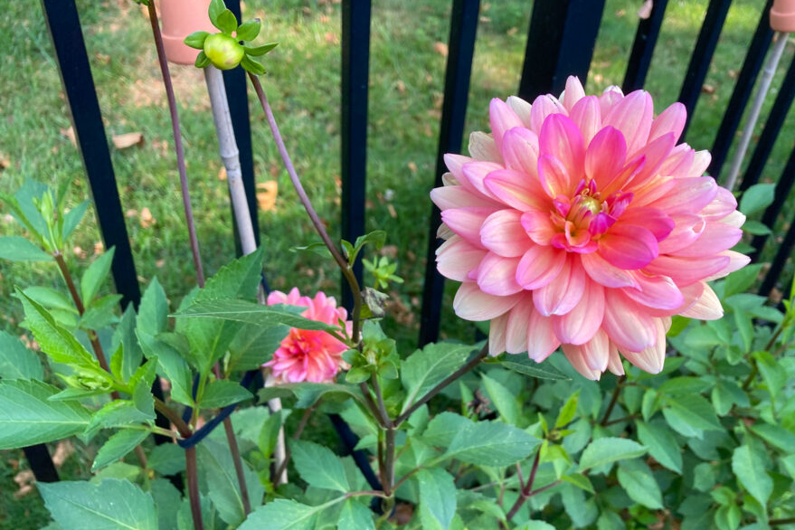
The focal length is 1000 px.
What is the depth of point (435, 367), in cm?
76.9
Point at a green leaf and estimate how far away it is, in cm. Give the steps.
Location: (253, 315)
Edge pixels: (175, 313), (340, 329)
Size in the image = sqrt((340 - 175)^2 + (329 - 313)^2) = 166 px
True size ≈ 9.7 cm
Depth = focal length * true size / size in the image = 1000 * 9.7 / 166 = 58.4 cm
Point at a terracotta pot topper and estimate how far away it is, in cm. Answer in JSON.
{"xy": [184, 14], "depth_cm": 65.2}
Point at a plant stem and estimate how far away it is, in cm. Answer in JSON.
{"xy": [176, 137], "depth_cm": 64.2}
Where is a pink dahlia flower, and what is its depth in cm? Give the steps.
Location: (583, 228)
Edge pixels: (430, 194), (744, 263)
Size in the image = sqrt((744 - 430)^2 + (263 - 194)^2) = 321 px
True size ≈ 18.3 cm
Depth = focal length * true size / size in the image = 1000 * 18.3 / 321 = 57.0 cm
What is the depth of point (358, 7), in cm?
82.6
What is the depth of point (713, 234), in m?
0.56
